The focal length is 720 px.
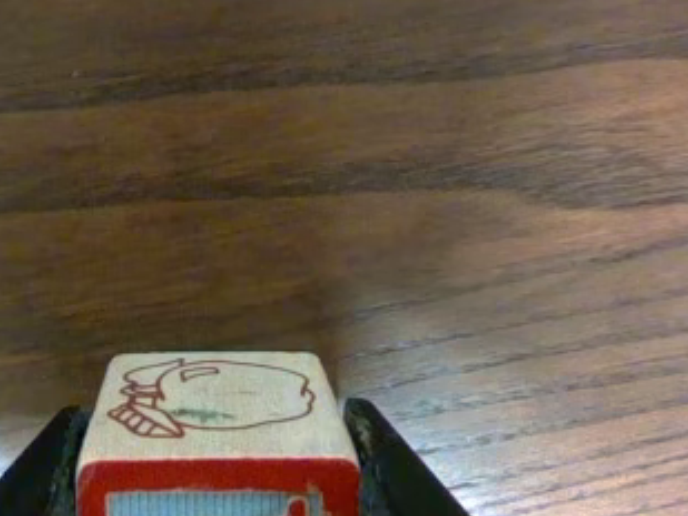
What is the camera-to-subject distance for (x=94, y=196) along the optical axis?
96 mm

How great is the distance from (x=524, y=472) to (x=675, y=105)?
0.189ft

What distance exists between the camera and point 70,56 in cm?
9.0

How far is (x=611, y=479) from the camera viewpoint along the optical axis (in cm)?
12.1

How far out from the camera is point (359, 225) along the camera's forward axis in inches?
4.11

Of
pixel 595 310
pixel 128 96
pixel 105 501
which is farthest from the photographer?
pixel 595 310

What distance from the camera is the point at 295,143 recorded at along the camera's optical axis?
100mm

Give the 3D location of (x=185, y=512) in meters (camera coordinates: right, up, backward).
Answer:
(-0.016, -0.026, -0.075)

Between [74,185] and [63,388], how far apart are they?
3.0 centimetres

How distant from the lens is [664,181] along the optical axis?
11.2cm

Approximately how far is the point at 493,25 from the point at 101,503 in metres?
0.078

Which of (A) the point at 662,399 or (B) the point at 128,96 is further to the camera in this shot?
(A) the point at 662,399

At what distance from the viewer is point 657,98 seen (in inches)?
4.28

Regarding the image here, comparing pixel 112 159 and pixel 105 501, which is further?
pixel 112 159

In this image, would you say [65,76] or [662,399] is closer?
[65,76]

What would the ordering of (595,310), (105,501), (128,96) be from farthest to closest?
1. (595,310)
2. (128,96)
3. (105,501)

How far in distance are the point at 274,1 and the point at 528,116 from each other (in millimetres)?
39

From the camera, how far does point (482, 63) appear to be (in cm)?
10.2

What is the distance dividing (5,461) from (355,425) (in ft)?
0.173

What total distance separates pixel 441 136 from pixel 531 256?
22 mm

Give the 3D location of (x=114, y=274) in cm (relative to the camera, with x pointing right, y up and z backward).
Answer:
(-3.2, -0.2, -9.9)

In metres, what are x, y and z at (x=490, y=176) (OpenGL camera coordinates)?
(0.020, 0.012, -0.106)

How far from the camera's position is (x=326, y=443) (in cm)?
8.1
